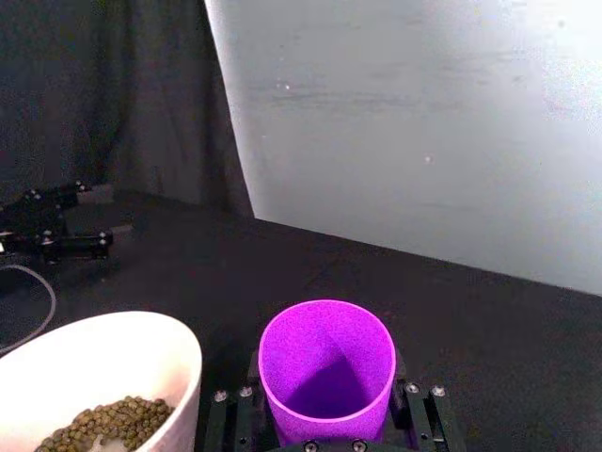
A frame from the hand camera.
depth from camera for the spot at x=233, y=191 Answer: 0.885 m.
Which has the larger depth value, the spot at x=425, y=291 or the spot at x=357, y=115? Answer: The spot at x=357, y=115.
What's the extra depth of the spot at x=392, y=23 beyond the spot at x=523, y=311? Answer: 0.306 m.
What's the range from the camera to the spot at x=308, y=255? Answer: 0.472 m.
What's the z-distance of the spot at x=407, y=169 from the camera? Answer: 0.729 m.
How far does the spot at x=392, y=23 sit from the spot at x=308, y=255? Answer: 0.456 m.
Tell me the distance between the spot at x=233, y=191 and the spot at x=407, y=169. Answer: 0.403 m.
